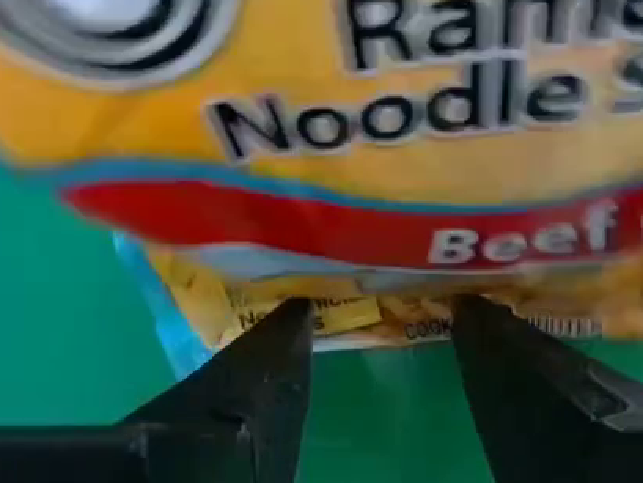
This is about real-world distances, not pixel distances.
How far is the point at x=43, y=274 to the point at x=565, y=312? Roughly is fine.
13 centimeters
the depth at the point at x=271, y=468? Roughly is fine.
7 centimeters
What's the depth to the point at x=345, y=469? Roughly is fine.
11 centimeters
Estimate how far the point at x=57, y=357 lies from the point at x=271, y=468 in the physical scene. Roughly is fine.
8 centimeters
